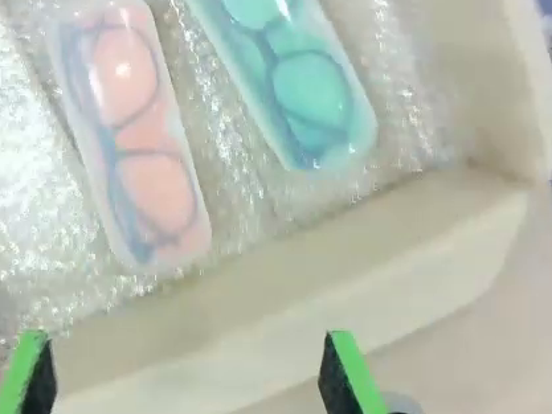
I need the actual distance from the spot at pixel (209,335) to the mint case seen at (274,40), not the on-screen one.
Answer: I get 15.7 centimeters.
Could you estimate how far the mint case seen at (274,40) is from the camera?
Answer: Maybe 24.7 centimeters.
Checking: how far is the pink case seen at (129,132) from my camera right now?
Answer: It's about 27.3 centimeters away.
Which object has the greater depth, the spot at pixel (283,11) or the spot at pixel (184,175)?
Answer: I think the spot at pixel (184,175).
